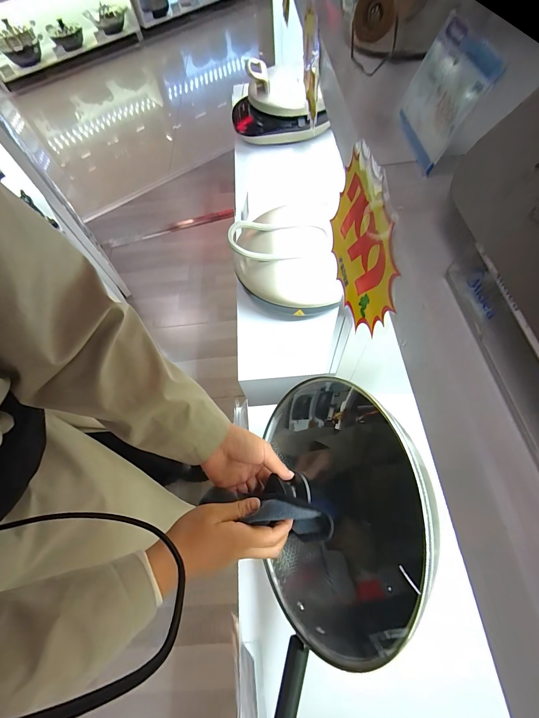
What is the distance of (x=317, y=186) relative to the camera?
1170mm

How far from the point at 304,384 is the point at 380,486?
186mm

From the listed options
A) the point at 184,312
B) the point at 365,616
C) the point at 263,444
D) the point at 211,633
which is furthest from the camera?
the point at 184,312

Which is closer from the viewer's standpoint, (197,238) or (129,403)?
(129,403)

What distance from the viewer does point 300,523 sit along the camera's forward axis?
1.132ft

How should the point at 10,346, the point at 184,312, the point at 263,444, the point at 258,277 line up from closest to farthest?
the point at 10,346
the point at 263,444
the point at 258,277
the point at 184,312

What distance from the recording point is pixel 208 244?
61.77 inches

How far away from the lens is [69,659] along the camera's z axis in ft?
0.741

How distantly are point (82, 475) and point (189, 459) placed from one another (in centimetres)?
24.9

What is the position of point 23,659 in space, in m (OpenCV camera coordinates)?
(-0.184, 0.224, 0.212)

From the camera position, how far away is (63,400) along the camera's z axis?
282 millimetres

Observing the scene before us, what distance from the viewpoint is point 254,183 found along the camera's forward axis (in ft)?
3.825

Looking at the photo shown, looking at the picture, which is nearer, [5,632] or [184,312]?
[5,632]

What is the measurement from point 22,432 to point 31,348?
181mm

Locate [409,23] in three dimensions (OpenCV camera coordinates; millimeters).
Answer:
(145, -349, 300)

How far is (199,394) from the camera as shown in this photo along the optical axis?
1.158ft

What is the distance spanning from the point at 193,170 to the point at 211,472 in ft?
6.805

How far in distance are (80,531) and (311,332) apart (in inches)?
24.89

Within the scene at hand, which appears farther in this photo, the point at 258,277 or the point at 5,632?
the point at 258,277

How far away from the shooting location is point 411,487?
1.333 ft

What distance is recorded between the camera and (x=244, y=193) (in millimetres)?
1174

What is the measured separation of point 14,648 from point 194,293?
1.371m

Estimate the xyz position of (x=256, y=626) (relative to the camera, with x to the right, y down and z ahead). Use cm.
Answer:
(-2.2, 42.8, 45.7)
